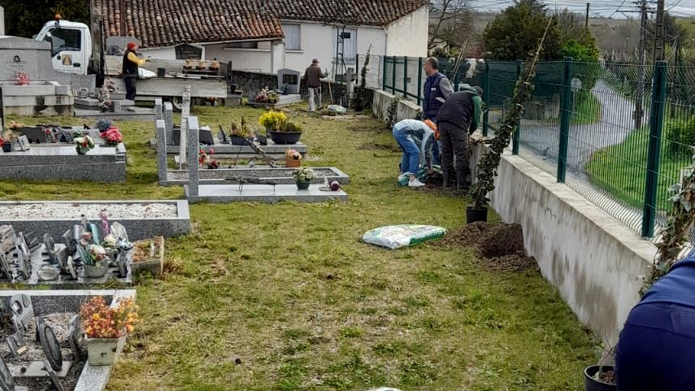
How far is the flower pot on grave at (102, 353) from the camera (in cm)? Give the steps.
Edges: (84, 344), (124, 344)
Real span ≈ 25.6 cm
Span in the image = 124 − 84 = 40 px
Focal length ≈ 830 px
Distance from the camera = focal length × real span ÷ span in the image = 830 × 25.6 ÷ 40 = 531.2 cm
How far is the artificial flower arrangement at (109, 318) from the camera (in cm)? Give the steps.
Edges: (79, 314), (138, 314)
Real span ≈ 38.5 cm
Span in the image = 138 − 79 = 59 px
Distance from the camera = focal length × real span ÷ span in the image = 830 × 38.5 ÷ 59 = 541.6 cm
